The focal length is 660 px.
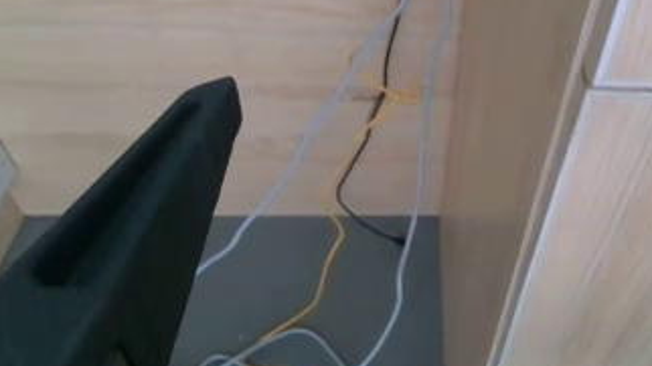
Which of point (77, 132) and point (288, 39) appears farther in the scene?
point (77, 132)

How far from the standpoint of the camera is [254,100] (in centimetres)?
100.3

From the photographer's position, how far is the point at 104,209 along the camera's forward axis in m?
0.101

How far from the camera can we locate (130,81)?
991mm

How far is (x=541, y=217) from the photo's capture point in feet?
1.340

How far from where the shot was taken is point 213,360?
1080mm

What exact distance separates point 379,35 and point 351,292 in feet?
1.444

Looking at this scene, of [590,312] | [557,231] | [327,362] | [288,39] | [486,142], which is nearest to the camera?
[557,231]

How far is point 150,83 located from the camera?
99.0 cm

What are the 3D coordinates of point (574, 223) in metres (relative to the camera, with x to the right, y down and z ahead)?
(0.152, 0.027, 0.400)

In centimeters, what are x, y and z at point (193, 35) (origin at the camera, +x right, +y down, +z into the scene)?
(-16.8, -19.1, 90.9)

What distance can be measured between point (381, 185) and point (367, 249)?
0.373 feet

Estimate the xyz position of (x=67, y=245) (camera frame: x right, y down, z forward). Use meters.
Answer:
(-0.032, 0.008, 0.094)

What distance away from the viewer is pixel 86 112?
3.437ft

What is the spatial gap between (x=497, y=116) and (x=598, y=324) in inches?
7.23

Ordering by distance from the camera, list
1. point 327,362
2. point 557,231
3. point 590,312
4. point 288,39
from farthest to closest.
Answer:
point 327,362 > point 288,39 > point 590,312 > point 557,231

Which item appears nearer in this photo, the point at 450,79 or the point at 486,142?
the point at 486,142

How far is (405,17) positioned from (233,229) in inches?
20.46

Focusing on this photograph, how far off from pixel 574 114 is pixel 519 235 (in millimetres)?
135

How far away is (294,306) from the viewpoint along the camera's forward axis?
3.642 ft

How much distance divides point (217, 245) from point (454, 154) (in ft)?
1.570

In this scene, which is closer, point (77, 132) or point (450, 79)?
point (450, 79)

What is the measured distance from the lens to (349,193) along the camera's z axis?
45.04 inches
